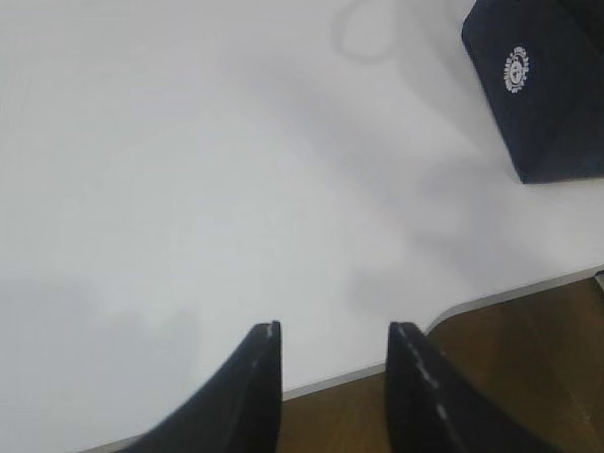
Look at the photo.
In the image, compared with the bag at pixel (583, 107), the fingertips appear lower.
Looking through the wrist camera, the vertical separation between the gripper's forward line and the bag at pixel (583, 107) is 25 mm up.
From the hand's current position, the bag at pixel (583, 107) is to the right.
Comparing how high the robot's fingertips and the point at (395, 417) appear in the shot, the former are higher.
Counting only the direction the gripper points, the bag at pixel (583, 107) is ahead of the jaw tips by 256 mm.
